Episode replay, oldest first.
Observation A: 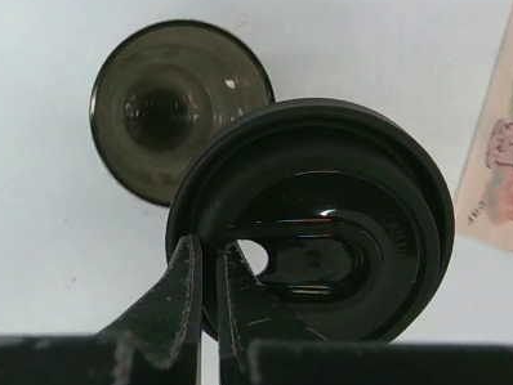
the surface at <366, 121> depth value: 5.6 inches
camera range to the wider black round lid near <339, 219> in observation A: 5.6 inches
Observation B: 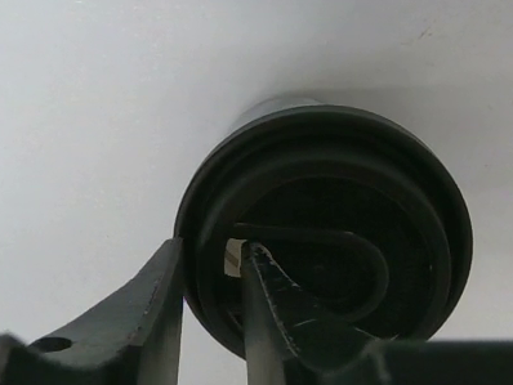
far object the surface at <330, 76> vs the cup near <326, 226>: the surface at <330, 76>
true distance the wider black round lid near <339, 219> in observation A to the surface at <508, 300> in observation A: 13.8 inches
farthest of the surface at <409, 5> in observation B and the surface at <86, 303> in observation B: the surface at <86, 303> in observation B
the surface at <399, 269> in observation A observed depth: 5.9 inches
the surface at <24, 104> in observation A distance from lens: 11.6 inches
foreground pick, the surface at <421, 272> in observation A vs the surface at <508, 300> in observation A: the surface at <421, 272> in observation A
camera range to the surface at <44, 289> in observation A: 12.3 inches
